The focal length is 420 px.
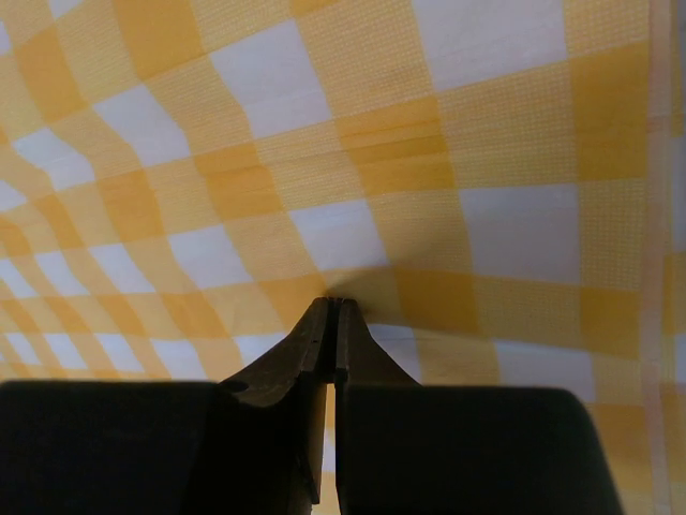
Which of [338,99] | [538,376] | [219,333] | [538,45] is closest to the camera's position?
[538,45]

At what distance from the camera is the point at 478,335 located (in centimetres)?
12.4

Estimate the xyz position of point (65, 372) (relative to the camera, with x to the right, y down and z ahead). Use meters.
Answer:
(-0.182, 0.075, 0.264)

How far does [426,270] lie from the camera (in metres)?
0.12

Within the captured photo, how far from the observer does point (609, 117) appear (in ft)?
0.27

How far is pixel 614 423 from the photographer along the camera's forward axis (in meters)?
0.12

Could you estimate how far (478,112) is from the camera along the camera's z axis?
92 mm

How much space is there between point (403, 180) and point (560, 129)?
0.04m

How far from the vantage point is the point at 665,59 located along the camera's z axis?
0.250 feet

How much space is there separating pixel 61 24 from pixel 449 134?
120 millimetres

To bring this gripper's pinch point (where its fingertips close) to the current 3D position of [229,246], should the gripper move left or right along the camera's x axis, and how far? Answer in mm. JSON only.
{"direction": "left", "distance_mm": 37}

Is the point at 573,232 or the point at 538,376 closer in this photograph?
the point at 573,232

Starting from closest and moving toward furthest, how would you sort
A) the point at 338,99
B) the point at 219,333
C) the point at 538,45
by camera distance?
the point at 538,45 < the point at 338,99 < the point at 219,333

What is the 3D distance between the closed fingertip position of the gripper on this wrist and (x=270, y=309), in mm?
25

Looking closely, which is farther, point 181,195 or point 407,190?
point 181,195

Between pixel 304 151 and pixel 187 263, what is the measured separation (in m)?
0.07

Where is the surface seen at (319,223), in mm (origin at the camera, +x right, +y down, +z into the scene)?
(-10, -9, 125)

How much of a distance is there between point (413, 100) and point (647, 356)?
0.289ft

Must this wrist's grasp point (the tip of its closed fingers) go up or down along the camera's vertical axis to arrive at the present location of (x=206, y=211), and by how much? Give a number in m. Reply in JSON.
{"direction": "up", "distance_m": 0.033}

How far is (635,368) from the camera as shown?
4.33 inches

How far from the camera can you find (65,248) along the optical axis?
189mm

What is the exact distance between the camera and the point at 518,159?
9.4cm

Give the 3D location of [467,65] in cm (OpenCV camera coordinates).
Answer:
(2.4, -4.0, 8.8)

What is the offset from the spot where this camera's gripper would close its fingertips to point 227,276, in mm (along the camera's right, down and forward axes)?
(-40, -11, 5)

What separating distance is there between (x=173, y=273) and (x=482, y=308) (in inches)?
4.65

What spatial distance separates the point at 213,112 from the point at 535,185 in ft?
0.29

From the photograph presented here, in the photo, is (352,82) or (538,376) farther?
(538,376)
